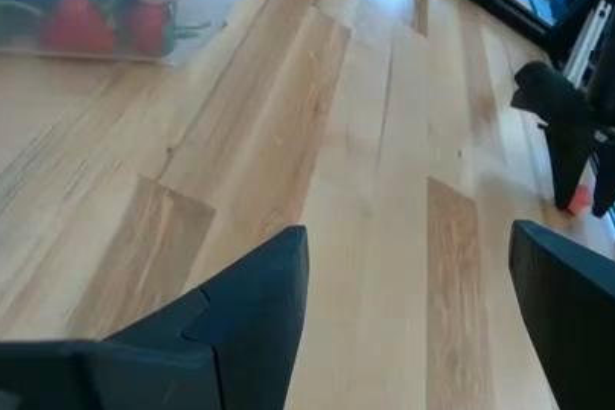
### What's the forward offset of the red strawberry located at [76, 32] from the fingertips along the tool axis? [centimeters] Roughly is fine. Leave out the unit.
15

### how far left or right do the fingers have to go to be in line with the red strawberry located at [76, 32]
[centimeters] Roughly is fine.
left by 15

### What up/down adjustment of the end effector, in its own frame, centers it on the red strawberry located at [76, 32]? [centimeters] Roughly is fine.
up by 3

